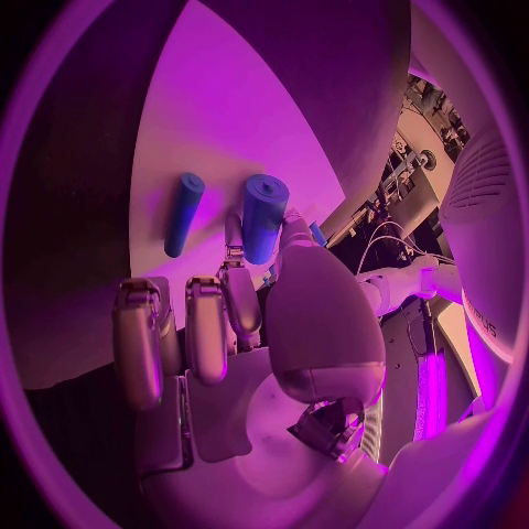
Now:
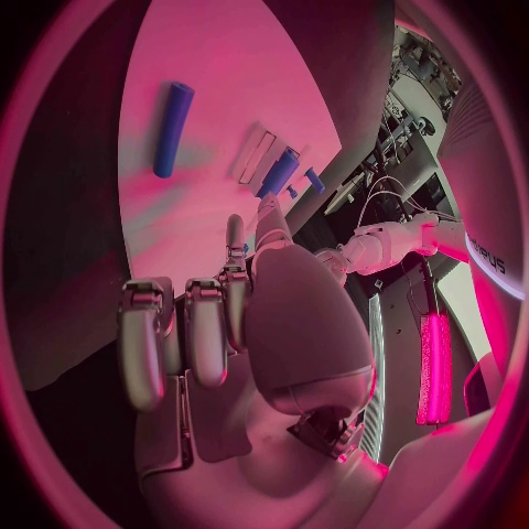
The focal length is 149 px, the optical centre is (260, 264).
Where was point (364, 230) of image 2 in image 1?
[363, 278]
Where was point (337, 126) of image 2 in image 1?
[342, 182]
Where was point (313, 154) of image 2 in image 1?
[317, 210]
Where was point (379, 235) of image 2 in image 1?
[378, 282]
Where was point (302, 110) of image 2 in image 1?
[309, 178]
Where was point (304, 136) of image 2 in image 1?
[310, 197]
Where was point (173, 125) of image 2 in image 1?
[184, 218]
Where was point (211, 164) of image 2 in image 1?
[219, 234]
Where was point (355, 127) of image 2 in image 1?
[359, 178]
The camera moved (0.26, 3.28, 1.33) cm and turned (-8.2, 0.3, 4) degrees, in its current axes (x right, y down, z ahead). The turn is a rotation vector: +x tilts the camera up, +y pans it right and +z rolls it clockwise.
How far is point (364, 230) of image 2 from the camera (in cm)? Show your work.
In image 1: (363, 278)
Lens distortion: too large to triangulate
Depth ~ 35.2 cm
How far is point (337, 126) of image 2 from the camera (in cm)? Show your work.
In image 1: (342, 182)
Lens distortion: too large to triangulate
Depth ~ 19.6 cm
